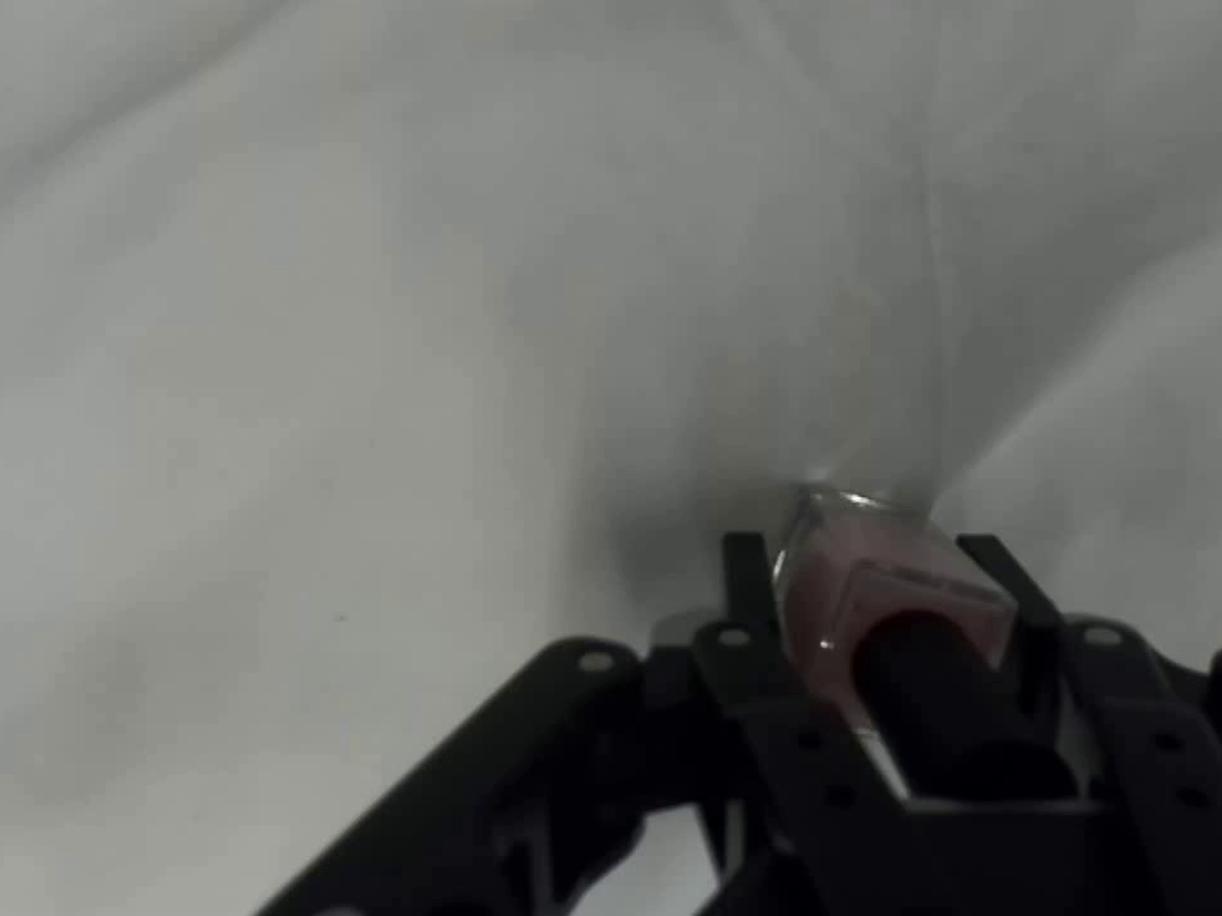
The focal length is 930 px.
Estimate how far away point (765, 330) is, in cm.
17.0
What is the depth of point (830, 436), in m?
0.176
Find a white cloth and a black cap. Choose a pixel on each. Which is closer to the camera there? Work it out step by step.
White cloth: pixel (317, 384), depth ~ 16.4 cm
Black cap: pixel (935, 702), depth ~ 11.8 cm
Depths: 11.8 < 16.4
Closer: black cap
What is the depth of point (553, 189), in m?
0.160
